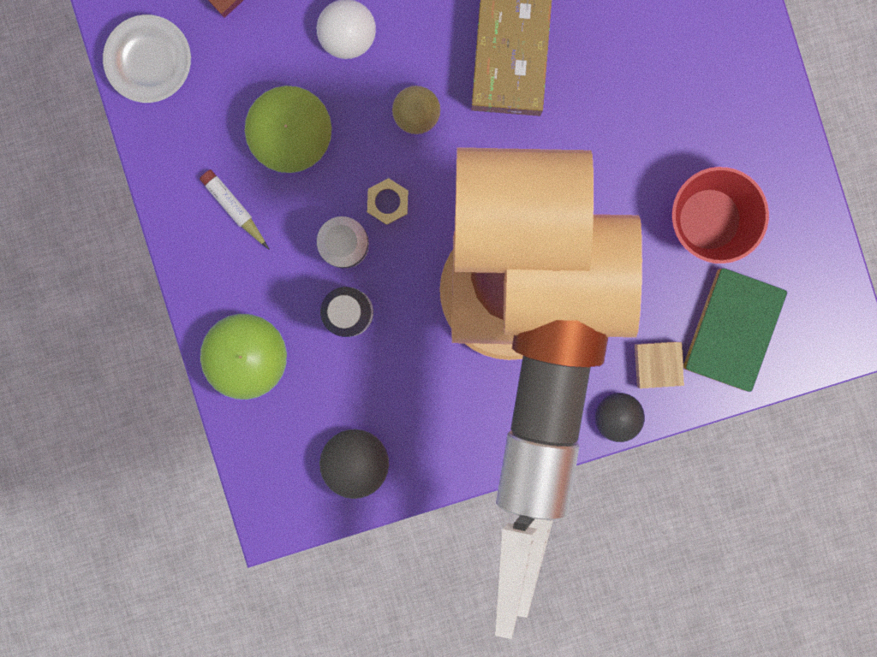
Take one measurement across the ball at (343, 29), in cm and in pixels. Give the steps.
Physical size ≈ 5.5 cm
Edges: (317, 29), (375, 29)
Size in pixels = 375 − 317 = 58 px
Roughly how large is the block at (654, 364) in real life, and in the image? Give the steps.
Physical size ≈ 4.3 cm
Edges: (636, 366), (682, 363)
Size in pixels = √((682 − 636)² + (366 − 363)²) = 46 px
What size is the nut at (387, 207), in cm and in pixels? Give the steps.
Physical size ≈ 4.4 cm
Edges: (387, 179), (387, 224)
Size in pixels = 224 − 179 = 45 px
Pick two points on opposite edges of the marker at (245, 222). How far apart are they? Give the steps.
Physical size ≈ 9.6 cm
Edges: (204, 174), (269, 249)
Size in pixels = √((269 − 204)² + (249 − 174)²) = 99 px
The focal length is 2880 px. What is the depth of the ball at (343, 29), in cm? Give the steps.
Depth = focal length × physical size / size in pixels = 2880 × 5.5 / 58 = 273.1 cm
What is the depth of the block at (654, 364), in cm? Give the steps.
Depth = focal length × physical size / size in pixels = 2880 × 4.3 / 46 = 269.2 cm
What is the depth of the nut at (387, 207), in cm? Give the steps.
Depth = focal length × physical size / size in pixels = 2880 × 4.4 / 45 = 281.6 cm
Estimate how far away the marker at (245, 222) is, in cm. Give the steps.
Depth = focal length × physical size / size in pixels = 2880 × 9.6 / 99 = 279.3 cm
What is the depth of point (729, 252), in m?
2.731
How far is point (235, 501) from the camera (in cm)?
279.5
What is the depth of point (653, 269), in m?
2.795
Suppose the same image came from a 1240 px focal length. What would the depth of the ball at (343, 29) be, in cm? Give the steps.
Depth = focal length × physical size / size in pixels = 1240 × 5.5 / 58 = 117.6 cm
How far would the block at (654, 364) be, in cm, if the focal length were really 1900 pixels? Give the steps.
Depth = focal length × physical size / size in pixels = 1900 × 4.3 / 46 = 177.6 cm
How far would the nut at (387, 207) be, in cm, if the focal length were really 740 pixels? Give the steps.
Depth = focal length × physical size / size in pixels = 740 × 4.4 / 45 = 72.4 cm
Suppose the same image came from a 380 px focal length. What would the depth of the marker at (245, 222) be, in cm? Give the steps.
Depth = focal length × physical size / size in pixels = 380 × 9.6 / 99 = 36.8 cm
